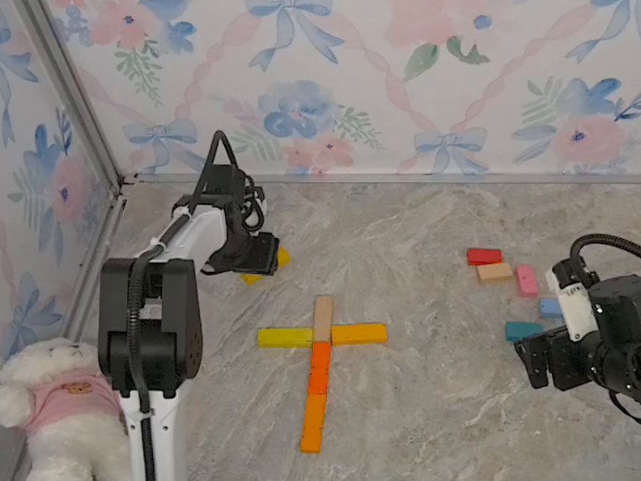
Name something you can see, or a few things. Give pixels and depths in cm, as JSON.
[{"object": "red-orange block", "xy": [319, 365], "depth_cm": 96.7}, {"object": "amber yellow block", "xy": [340, 335], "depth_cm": 98.9}, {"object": "orange small block", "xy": [313, 430], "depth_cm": 89.6}, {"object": "natural wood block", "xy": [323, 312], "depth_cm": 101.7}, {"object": "lime yellow block", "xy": [264, 338], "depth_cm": 98.3}, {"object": "white plush bear pink shirt", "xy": [73, 419], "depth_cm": 81.2}]
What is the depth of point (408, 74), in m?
1.08
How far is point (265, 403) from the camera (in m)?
0.93
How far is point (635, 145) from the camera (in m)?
1.20
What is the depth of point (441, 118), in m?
1.16
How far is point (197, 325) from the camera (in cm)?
65.4
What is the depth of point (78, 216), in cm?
115.0
